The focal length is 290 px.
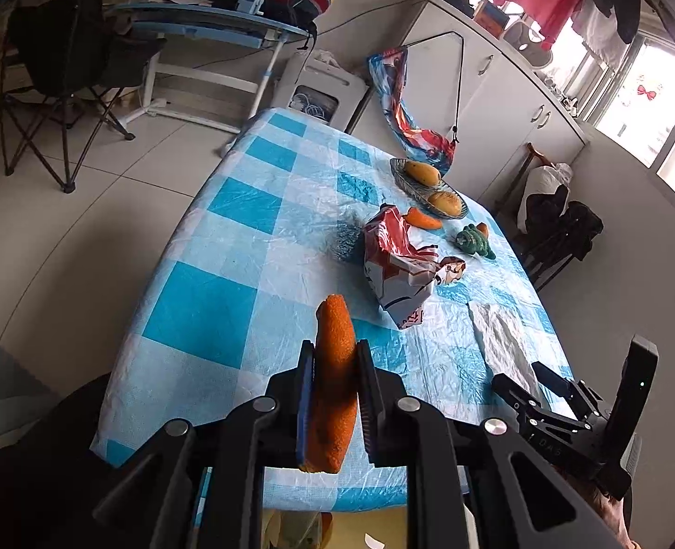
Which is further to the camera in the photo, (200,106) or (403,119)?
(200,106)

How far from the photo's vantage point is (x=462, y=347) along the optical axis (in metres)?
0.231

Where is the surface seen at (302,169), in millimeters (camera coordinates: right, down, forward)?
(-39, -119, 309)

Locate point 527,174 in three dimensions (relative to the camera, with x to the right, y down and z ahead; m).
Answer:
(1.024, -0.537, 1.228)

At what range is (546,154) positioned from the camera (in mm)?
1165

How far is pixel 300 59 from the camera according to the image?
0.917 m

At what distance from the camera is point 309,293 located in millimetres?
194

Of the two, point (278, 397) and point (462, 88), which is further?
point (462, 88)

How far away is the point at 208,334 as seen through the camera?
140 millimetres

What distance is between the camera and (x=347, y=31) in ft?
3.248

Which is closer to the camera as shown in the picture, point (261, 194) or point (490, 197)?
point (261, 194)

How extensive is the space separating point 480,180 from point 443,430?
156.0 cm

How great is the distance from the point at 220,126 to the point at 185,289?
1.315 m

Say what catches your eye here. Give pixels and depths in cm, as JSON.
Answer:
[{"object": "bag", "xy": [502, 341], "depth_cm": 26.6}, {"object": "blue-checked table", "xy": [223, 272], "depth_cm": 17.1}]

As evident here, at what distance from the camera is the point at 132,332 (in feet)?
0.389

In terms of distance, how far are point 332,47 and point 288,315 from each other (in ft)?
4.609

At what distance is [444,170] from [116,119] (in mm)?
1497

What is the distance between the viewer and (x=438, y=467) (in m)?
0.050
